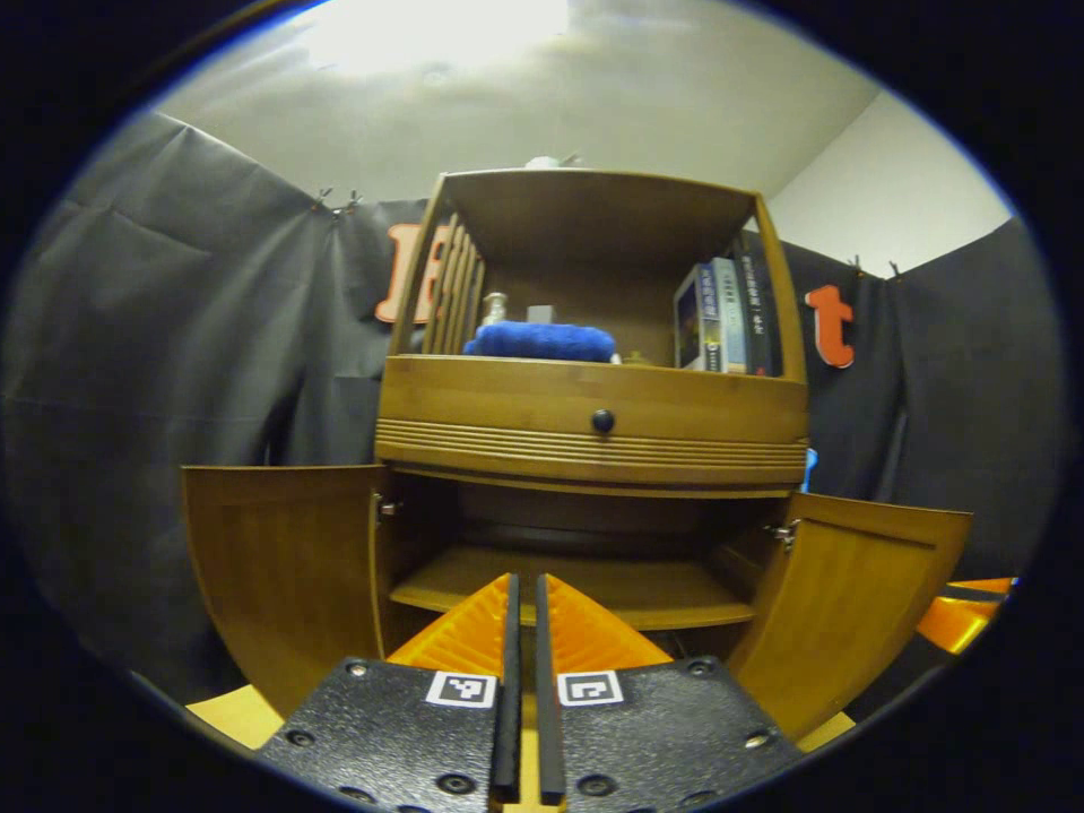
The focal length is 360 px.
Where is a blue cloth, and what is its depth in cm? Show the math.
Location: (542, 340)
Endpoints: (474, 337), (615, 345)
Size in pixels = sqrt((615 - 474)^2 + (345 - 337)^2) = 141 px
True size: about 17.8 cm
Depth = focal length * true size / size in pixels = 360 * 17.8 / 141 = 45.4 cm
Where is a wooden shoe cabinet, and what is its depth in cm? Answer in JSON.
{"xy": [587, 417], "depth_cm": 39.2}
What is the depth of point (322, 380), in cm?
78.5
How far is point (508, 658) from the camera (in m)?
0.076
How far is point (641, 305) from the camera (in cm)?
76.5
